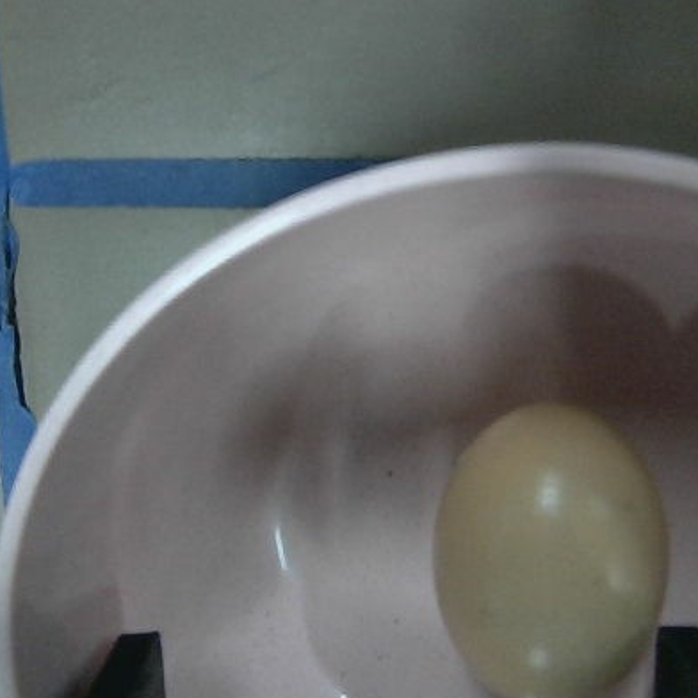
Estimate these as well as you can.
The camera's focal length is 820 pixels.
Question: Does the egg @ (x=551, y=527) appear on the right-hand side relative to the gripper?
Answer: yes

